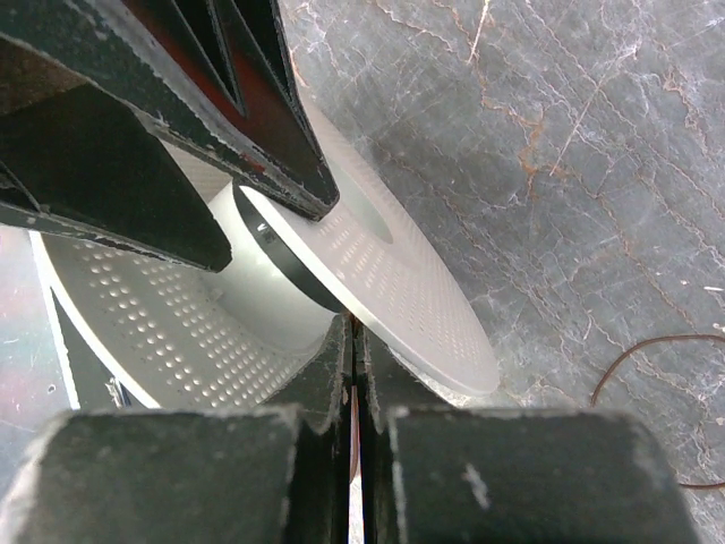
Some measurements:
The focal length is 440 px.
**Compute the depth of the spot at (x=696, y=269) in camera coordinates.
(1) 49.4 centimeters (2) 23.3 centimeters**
2

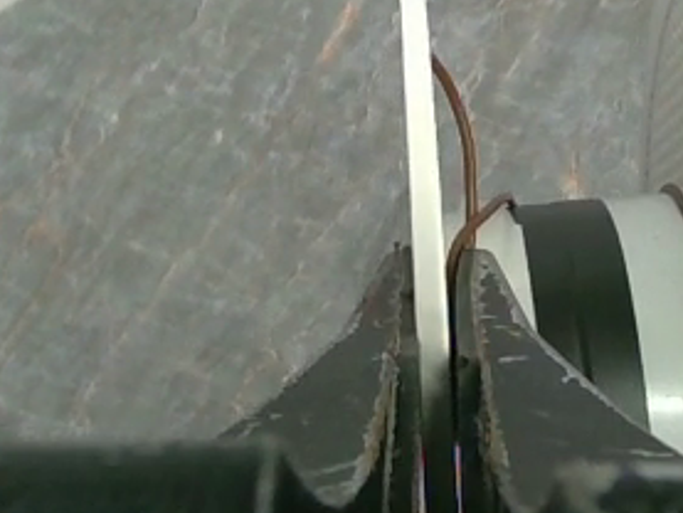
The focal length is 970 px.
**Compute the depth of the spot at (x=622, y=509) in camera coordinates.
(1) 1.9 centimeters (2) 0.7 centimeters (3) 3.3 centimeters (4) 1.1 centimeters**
3

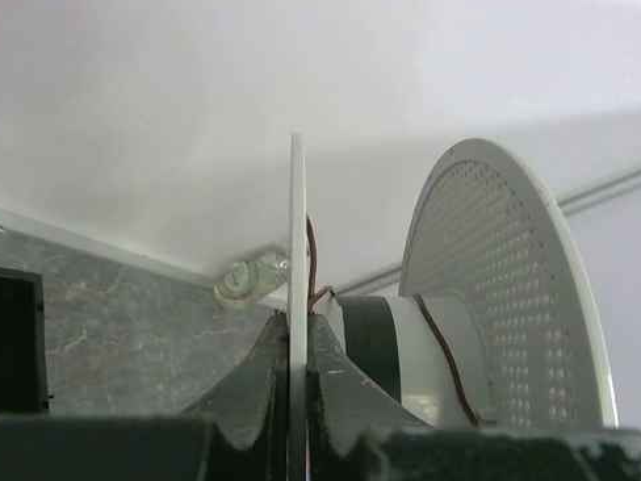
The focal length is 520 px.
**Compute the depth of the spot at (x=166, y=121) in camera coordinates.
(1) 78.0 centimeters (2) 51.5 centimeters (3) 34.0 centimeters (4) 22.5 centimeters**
2

